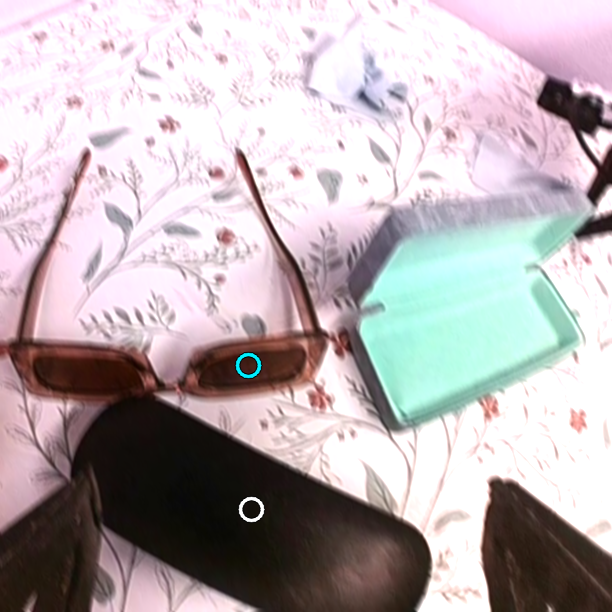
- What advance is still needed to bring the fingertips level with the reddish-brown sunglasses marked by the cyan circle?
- 10.9 cm
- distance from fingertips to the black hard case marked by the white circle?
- 8.5 cm
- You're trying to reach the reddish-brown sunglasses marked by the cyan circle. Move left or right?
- left
